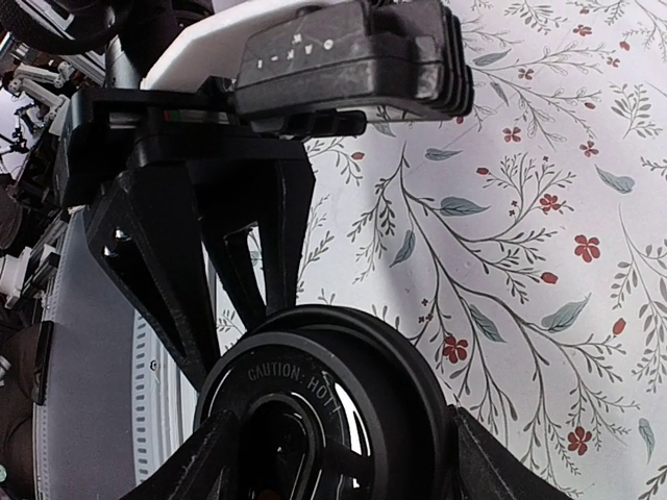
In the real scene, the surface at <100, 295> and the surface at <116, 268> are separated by 395 mm, point to point.
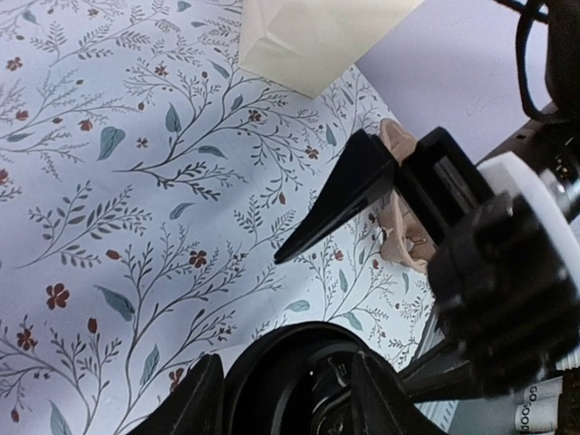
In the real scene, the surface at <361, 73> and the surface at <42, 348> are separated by 568 mm, point to point.
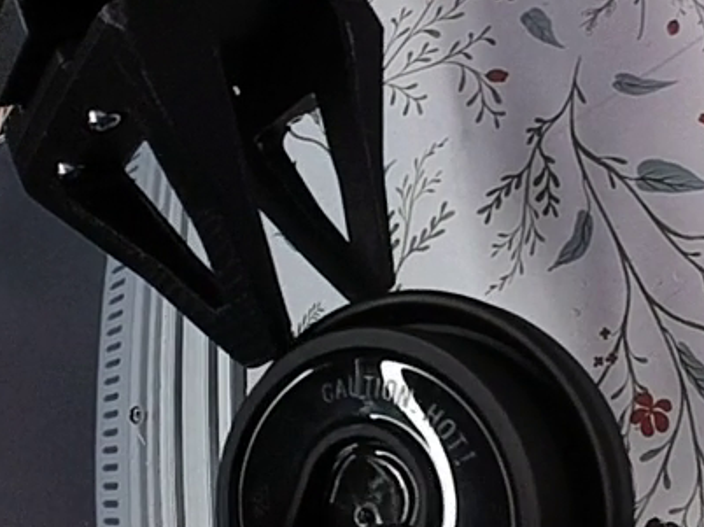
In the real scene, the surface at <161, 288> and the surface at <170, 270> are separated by 6 mm, point to point.
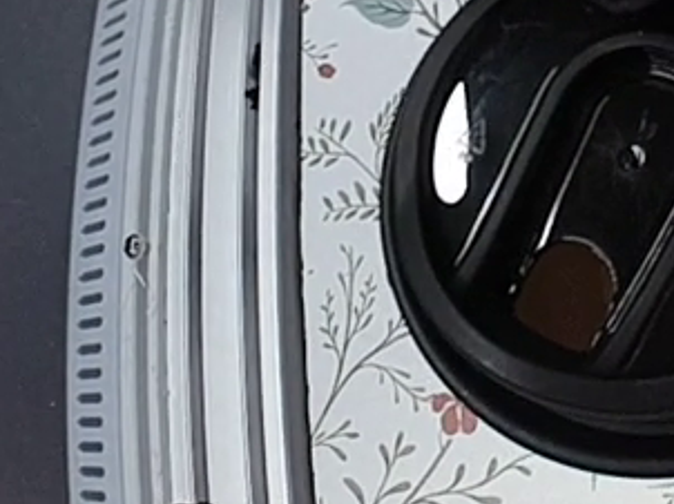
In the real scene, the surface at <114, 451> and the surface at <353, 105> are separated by 178 mm, point to point.
